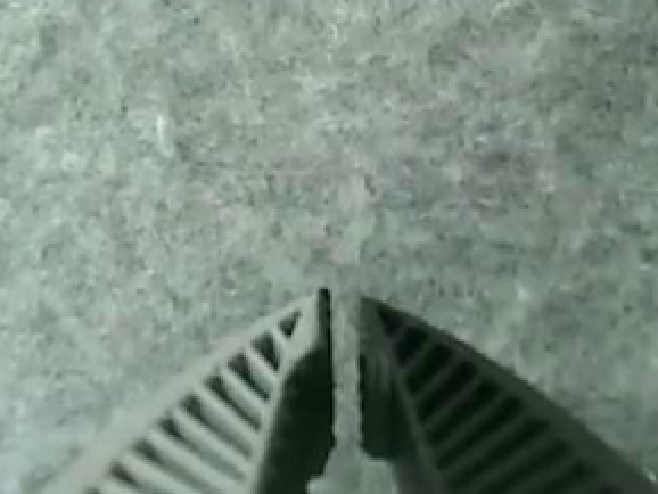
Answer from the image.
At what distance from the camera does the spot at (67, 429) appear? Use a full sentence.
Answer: The z-distance from the camera to the spot at (67, 429) is 155 millimeters.
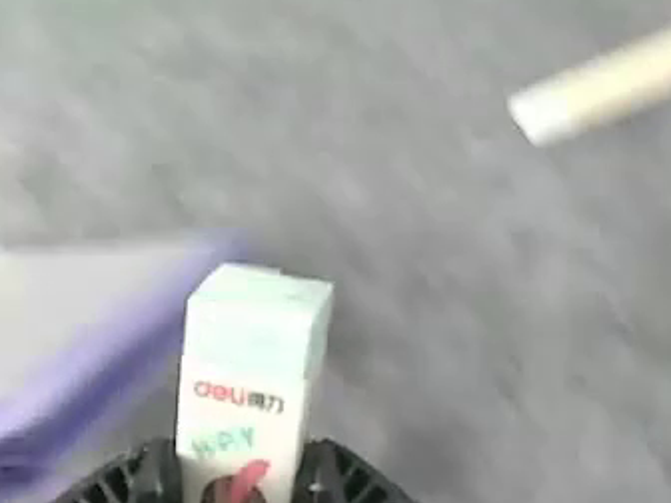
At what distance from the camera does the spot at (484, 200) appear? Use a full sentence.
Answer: The z-distance from the camera to the spot at (484, 200) is 324 millimeters.
